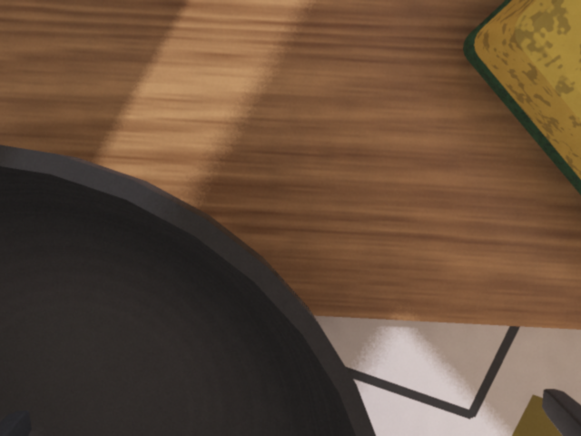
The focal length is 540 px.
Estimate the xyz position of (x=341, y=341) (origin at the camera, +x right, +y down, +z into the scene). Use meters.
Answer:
(0.012, 0.030, 0.131)

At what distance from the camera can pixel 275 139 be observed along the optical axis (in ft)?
0.39

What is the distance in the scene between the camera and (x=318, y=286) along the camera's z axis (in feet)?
0.42

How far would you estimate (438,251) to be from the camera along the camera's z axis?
125mm

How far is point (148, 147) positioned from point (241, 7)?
36mm

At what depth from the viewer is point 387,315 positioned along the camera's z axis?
128mm

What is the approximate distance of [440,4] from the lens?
0.376 feet

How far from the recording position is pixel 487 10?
0.12 m

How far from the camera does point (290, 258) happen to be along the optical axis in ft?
0.41

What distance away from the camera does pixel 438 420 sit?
5.35 inches

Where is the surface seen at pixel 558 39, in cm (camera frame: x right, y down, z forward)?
(4.4, -2.9, 8.8)

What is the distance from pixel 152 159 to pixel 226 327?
0.134 feet

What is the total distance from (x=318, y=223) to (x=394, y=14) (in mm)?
48

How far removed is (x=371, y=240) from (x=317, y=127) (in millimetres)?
29

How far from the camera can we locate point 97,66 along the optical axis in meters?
0.12

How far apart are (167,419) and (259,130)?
0.235ft

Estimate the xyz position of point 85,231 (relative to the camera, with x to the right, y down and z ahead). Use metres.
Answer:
(-0.042, 0.003, 0.111)
